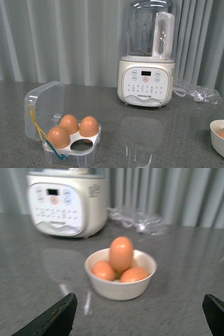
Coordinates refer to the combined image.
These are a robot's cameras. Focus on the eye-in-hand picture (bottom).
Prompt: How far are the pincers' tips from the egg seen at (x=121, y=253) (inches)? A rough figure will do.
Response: 6in

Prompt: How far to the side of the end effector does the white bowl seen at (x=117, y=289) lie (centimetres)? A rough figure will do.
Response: Left: 2cm

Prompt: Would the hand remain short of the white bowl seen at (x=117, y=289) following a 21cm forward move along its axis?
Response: Nope

